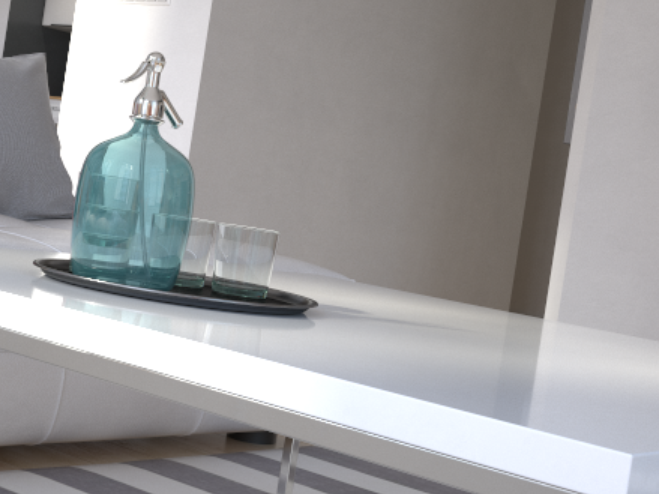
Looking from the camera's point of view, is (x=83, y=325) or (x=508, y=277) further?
(x=508, y=277)

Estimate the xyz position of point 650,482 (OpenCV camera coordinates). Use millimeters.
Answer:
(207, 152, 888)

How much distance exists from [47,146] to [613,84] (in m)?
2.21

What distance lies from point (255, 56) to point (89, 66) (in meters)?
0.69

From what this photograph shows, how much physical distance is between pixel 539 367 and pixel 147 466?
1.43 m

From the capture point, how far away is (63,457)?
8.57 feet

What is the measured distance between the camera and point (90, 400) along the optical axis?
250 centimetres

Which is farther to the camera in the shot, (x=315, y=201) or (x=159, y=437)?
(x=315, y=201)

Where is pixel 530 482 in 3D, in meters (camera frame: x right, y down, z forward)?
(0.13, 0.16, 0.90)

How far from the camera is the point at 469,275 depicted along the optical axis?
6.60 m

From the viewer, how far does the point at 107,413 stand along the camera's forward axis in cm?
254

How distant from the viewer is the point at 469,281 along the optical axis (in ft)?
21.7

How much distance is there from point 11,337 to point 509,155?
5.68 m

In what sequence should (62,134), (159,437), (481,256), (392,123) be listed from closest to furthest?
(159,437) < (62,134) < (392,123) < (481,256)

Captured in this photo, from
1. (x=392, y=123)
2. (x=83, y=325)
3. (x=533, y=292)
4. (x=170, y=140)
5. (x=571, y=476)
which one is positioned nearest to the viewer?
(x=571, y=476)

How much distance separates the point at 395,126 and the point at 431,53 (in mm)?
411

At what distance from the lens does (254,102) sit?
16.9ft

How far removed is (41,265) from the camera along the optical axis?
145 cm

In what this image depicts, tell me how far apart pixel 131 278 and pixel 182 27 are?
12.1ft

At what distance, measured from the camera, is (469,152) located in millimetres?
6446

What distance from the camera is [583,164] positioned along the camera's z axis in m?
4.63

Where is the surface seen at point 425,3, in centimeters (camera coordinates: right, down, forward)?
(43, -109, 598)

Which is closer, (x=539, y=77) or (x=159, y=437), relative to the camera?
(x=159, y=437)
